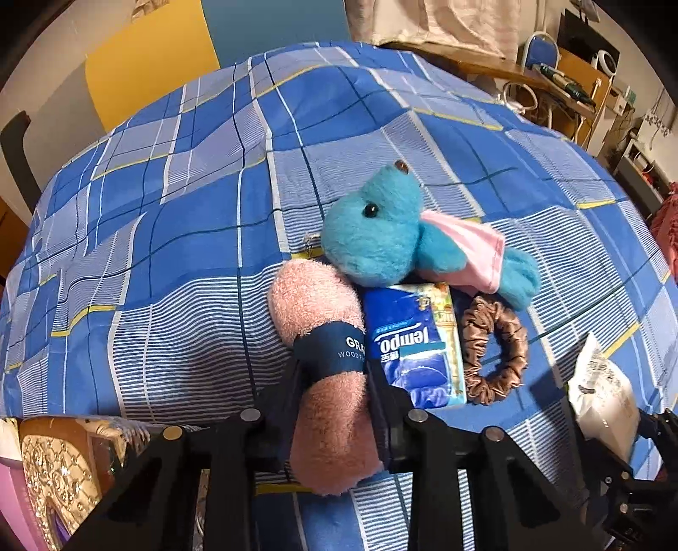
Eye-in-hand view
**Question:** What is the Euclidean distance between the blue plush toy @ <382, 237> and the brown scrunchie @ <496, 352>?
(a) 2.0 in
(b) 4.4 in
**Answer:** b

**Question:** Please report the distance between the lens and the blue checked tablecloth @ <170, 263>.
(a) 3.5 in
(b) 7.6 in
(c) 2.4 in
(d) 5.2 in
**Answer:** b

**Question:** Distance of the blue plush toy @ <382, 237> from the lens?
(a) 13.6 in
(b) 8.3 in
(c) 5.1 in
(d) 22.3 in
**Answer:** c

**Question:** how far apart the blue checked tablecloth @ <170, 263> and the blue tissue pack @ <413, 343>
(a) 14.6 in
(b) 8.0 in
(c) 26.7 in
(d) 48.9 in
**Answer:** b

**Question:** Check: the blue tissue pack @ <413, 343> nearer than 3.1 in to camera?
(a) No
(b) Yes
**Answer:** a

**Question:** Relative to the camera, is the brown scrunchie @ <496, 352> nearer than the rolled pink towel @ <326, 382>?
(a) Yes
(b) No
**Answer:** b

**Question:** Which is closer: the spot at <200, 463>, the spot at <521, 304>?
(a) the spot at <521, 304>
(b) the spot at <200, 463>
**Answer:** b

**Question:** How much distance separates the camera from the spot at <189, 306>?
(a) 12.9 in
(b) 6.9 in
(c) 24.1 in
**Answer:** b

